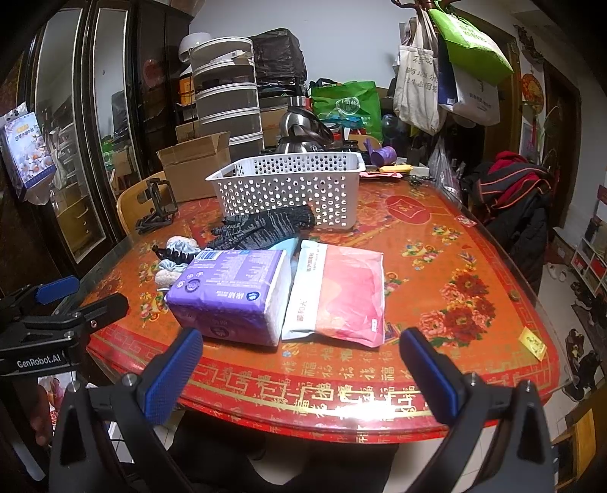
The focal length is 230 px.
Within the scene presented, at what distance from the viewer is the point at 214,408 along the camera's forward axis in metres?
0.19

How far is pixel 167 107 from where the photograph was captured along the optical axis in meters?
1.01

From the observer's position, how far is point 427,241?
0.39 meters

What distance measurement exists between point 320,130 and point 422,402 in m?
0.66

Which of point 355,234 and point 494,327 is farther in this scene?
point 355,234

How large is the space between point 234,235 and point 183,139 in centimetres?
116.0

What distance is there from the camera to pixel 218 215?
56.5 centimetres

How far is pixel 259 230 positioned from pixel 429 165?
87.5 centimetres

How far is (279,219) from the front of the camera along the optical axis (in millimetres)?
349

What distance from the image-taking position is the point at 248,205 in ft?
1.40

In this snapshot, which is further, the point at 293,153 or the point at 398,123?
the point at 398,123

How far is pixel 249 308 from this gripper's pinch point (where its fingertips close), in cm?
9.0

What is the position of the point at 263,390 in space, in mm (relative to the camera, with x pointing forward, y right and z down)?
(205, -37, 130)

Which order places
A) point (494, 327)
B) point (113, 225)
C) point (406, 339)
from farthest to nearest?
point (113, 225), point (494, 327), point (406, 339)

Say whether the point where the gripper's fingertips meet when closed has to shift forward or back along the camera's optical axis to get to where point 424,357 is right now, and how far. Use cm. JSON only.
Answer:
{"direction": "back", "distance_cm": 4.8}

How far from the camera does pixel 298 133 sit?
1.916 ft

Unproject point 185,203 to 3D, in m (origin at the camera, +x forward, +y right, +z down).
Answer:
(0.692, -0.384, -0.191)

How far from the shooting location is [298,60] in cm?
92.0

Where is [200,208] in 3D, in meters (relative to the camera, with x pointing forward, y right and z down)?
(0.627, -0.294, -0.151)

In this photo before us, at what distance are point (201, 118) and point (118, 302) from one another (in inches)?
31.75

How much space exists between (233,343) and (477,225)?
1.845 ft

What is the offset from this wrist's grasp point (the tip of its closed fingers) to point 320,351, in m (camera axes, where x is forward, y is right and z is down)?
(0.110, 0.020, 0.063)

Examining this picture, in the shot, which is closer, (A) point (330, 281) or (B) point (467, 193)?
(A) point (330, 281)

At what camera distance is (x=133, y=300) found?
32.3cm

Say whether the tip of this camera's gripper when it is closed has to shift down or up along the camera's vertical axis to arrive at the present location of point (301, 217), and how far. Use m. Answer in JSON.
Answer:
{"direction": "up", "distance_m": 0.105}

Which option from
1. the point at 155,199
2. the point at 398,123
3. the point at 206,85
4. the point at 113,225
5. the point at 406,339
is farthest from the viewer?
the point at 398,123

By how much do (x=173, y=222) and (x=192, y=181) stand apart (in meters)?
0.17
